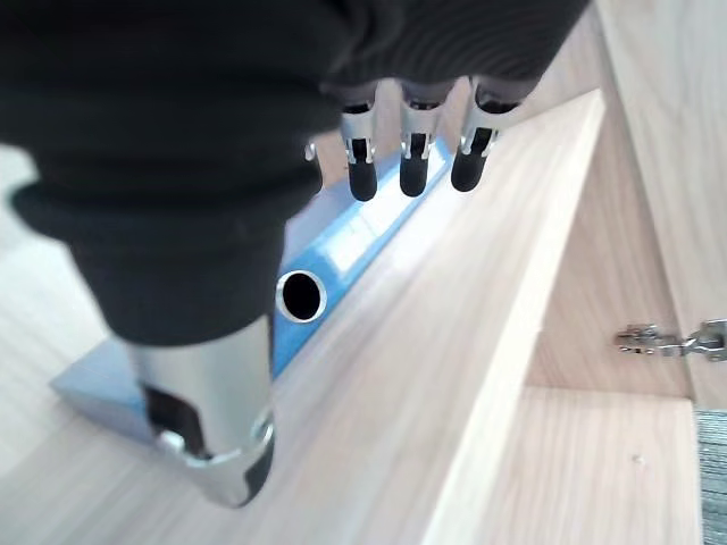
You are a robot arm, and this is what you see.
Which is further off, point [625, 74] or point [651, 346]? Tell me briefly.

Farther: point [651, 346]

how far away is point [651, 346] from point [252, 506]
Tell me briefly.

~39.6 cm

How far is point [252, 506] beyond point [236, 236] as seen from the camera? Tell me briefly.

About 6.0 cm further away.

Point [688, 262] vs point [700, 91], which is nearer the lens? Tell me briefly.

Going with point [700, 91].

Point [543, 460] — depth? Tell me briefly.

Looks like 36.7 cm.

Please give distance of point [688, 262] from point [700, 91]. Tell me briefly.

Approximately 13.1 cm.

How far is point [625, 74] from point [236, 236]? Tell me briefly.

Just about 31.3 cm.

